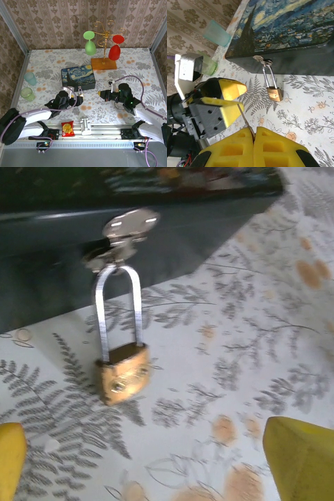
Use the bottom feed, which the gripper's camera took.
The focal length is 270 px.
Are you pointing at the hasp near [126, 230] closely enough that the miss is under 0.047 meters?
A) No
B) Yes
A) No
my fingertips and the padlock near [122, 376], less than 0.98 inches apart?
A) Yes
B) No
B) No
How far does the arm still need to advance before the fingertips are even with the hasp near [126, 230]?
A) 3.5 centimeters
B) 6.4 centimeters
A) 3.5 centimeters
